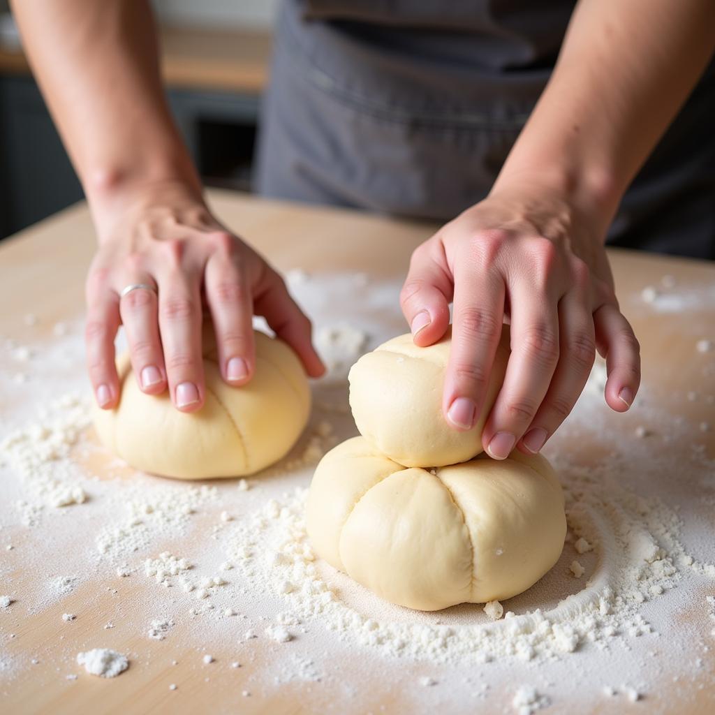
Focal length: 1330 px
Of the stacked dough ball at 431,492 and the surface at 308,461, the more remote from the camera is the surface at 308,461.
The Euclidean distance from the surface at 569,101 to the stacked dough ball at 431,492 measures 267 millimeters.
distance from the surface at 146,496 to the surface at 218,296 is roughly 119 millimeters
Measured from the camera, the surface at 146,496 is 740 millimeters away.
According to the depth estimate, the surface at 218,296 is 751 millimeters from the camera.
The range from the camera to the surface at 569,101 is 782 millimeters.
